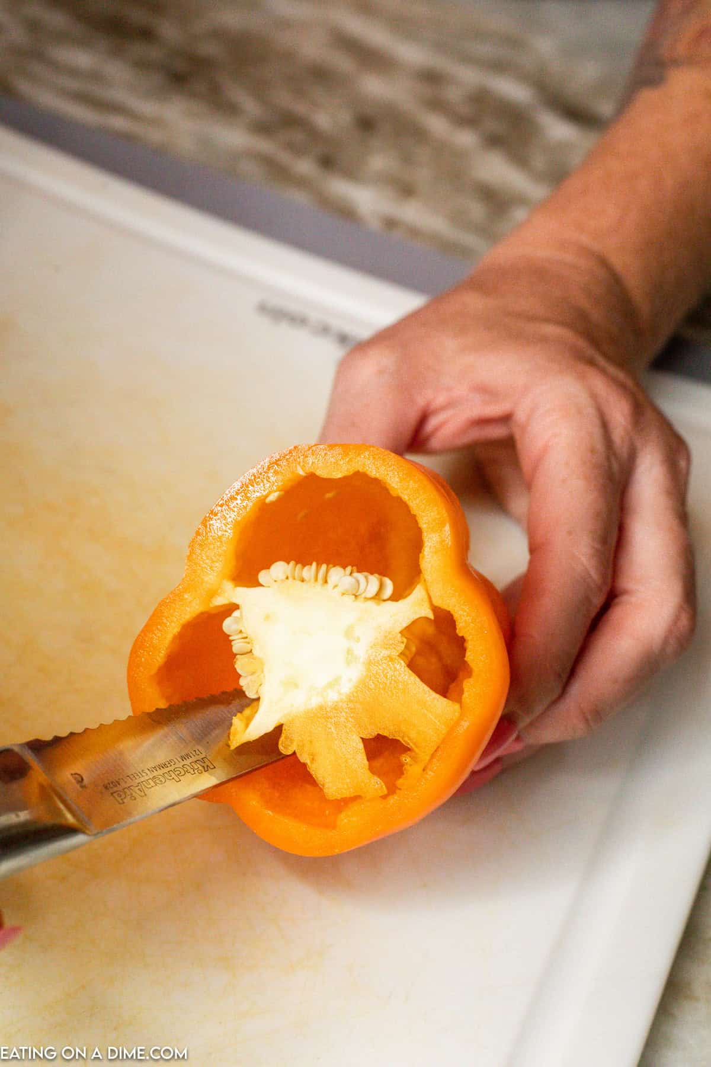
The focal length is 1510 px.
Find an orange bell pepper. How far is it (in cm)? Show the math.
Pixel: (336, 644)
Edge pixels: (307, 445), (365, 842)
Span in the image = √((365 − 307)² + (842 − 445)²) = 401 px
Actual span ≈ 8.5 cm
Depth = focal length × actual span ÷ span in the image = 1510 × 8.5 ÷ 401 = 32.0 cm
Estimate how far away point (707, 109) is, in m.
0.44
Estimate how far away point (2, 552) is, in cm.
39.2
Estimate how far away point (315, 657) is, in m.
0.32
